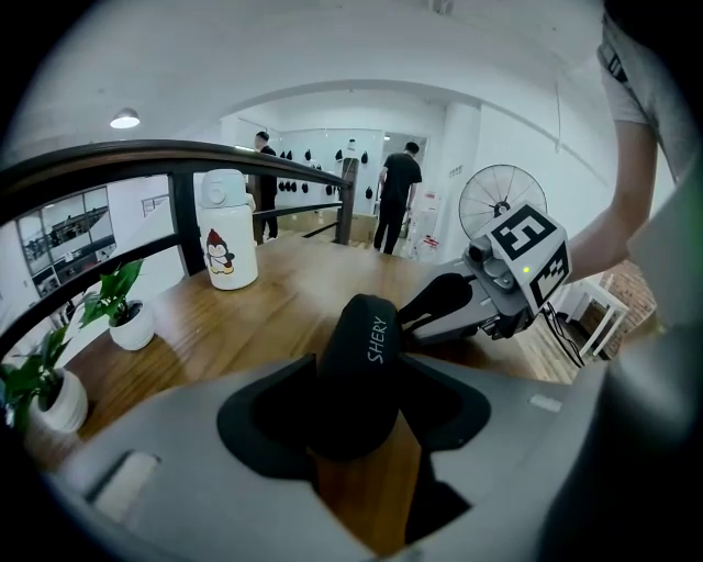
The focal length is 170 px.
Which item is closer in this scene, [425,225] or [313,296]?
[313,296]

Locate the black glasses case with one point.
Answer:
[357, 378]

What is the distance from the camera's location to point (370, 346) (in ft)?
0.38

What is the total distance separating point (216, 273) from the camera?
21.5cm

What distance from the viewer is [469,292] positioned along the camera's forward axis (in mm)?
159

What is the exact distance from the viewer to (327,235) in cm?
244.6

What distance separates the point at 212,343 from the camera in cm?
14.7

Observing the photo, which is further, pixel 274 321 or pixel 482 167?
pixel 482 167

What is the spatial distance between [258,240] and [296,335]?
8.324ft

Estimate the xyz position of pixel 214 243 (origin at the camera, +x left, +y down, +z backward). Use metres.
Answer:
(0.197, -0.049, -0.192)

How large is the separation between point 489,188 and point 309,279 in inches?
66.74

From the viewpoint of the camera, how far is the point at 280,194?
11.886ft

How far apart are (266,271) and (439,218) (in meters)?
2.60

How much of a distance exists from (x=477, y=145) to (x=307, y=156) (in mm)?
3313

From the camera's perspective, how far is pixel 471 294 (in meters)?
0.15

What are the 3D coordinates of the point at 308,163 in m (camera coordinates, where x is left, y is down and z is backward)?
(1.017, -2.561, -3.201)

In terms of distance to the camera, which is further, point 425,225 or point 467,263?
point 425,225

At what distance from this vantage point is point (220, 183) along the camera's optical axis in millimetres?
169
